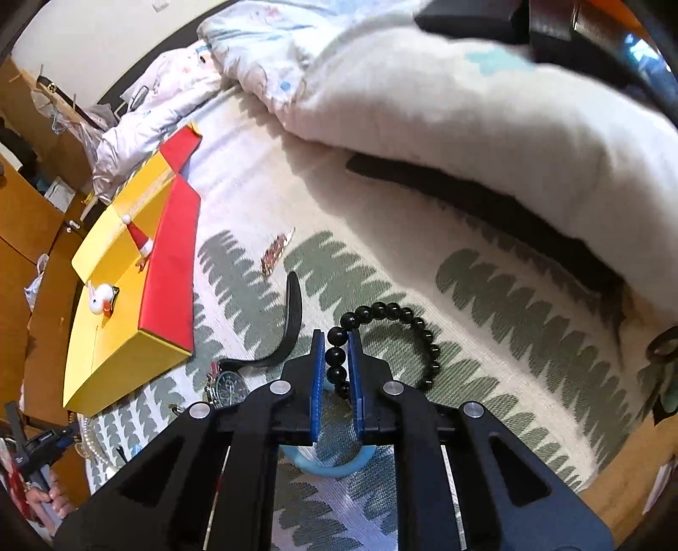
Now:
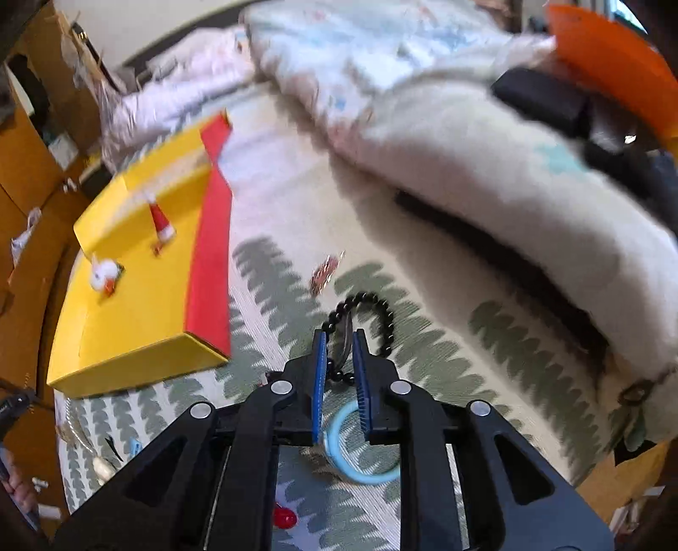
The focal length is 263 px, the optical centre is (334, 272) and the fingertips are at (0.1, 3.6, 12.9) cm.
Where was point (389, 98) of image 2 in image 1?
[321, 63]
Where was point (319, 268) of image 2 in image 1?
[268, 248]
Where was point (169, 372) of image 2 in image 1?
[150, 374]
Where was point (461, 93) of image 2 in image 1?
[386, 35]
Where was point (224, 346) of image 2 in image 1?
[187, 340]
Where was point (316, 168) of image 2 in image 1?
[271, 153]
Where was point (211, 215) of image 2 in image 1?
[170, 221]
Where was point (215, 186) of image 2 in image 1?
[178, 193]
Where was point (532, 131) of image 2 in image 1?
[461, 46]
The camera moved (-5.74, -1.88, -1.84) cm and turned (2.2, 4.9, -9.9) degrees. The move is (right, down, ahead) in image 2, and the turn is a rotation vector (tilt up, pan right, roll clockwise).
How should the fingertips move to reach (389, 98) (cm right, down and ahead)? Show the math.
In image 1: (321, 63)
Lens distortion: too large to triangulate
Depth by eye ≈ 24.3 cm
Right of the camera ≈ 6.2 cm
Down from the camera ≈ -19.6 cm
From the fingertips = (right, down, depth) - fingertips = (6.2, -19.6, 24.3) - (0.1, 3.6, 12.9) = (6.1, -23.2, 11.4) cm
Between the fingers? no
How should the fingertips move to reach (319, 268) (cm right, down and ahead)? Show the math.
In image 1: (268, 248)
Lens distortion: small
Without the rotation = (268, 248) rotated by (-2.2, -4.9, 9.9) degrees = (248, 244)
Disparity in x = 248 - 319 = -71 px
Pixels from centre = 248 - 334 = -86 px
Depth = (focal length · move right - pixels from centre · move ahead) / disparity = (263 · (-5.74) - (-86) · (-1.84)) / (-71) = (-1509.62 - 158.24) / (-71) = -1667.86 / (-71) = 23.5 cm
Right of the camera = (x - centre x) · depth / focal length = (319 - 334) · 23.5 / 263 = -1.3 cm
Down from the camera = (y - centre y) · depth / focal length = (268 - 272) · 23.5 / 263 = -0.4 cm
From the fingertips = (right, down, depth) - fingertips = (-1.3, -0.4, 23.5) - (0.1, 3.6, 12.9) = (-1.4, -4.0, 10.6) cm
Between the fingers? no
